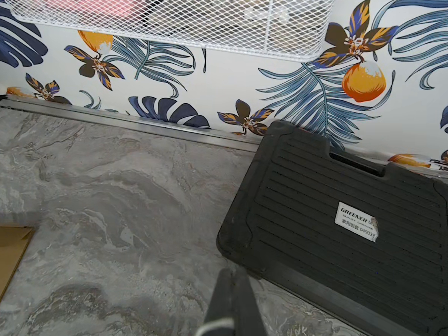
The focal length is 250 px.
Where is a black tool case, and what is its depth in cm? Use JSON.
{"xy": [392, 283], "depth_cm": 37.5}
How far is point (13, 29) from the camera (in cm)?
52.4
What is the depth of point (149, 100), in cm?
61.4
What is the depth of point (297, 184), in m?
0.468
